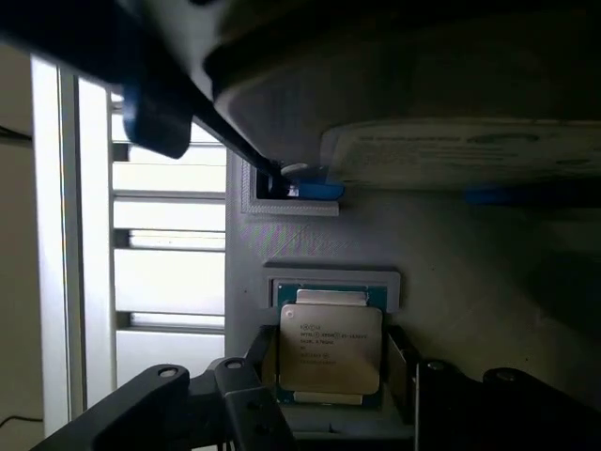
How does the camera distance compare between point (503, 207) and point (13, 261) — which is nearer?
point (503, 207)

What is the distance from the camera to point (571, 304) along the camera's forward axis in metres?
0.16

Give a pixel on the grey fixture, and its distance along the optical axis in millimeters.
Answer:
(392, 287), 148 millimeters

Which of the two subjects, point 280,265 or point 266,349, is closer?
point 266,349

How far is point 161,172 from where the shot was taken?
0.17m

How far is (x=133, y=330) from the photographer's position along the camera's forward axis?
174 millimetres

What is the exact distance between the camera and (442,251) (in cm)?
15.7

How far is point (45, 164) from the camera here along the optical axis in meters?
0.16

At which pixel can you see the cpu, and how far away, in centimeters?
(331, 349), 14.4 centimeters

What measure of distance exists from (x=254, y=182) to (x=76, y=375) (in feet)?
0.45

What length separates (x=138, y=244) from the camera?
17.2cm

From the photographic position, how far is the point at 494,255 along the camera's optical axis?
157mm

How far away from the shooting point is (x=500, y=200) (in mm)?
142

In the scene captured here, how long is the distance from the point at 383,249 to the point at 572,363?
97mm

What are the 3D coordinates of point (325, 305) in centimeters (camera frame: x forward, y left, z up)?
(14.6, -1.0, -3.0)

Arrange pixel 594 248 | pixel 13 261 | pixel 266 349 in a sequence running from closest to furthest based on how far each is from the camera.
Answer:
pixel 266 349
pixel 594 248
pixel 13 261

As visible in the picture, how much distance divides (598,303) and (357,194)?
0.374 feet

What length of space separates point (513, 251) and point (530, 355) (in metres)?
0.05

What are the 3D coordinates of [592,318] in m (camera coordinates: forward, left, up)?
(0.158, -0.126, -0.039)
